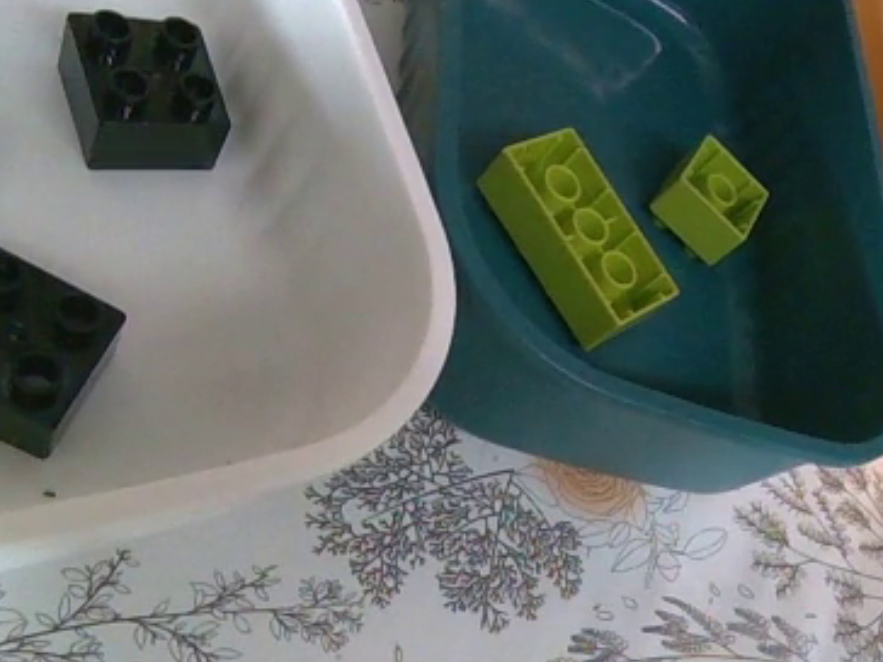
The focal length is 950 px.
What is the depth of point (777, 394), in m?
0.327
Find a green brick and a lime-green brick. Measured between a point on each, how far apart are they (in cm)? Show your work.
Green brick: pixel (707, 204), depth ≈ 32.5 cm
Lime-green brick: pixel (605, 280), depth ≈ 28.9 cm
Gap in the image plane ≈ 4.9 cm
Depth gap = 32.5 - 28.9 = 3.6 cm
Distance = sqrt(gap in the image plane^2 + depth gap^2) = sqrt(4.9^2 + 3.6^2) = 6.1 cm
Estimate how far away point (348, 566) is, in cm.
23.6
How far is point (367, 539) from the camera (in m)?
0.242
